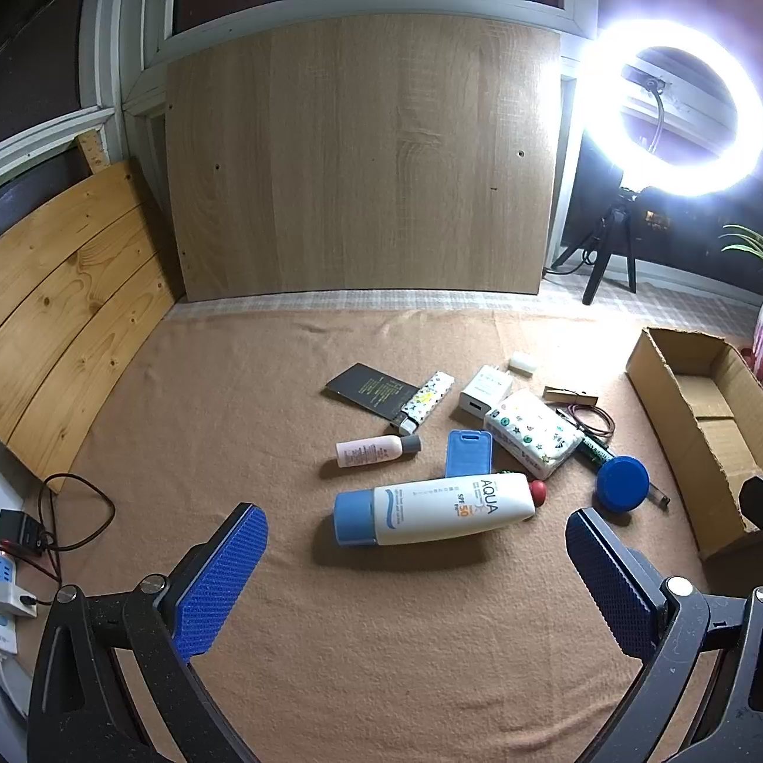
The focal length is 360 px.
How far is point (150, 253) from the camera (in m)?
0.422
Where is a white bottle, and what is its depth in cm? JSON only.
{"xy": [433, 509], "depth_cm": 24.0}
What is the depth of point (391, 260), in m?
0.470
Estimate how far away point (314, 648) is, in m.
0.197
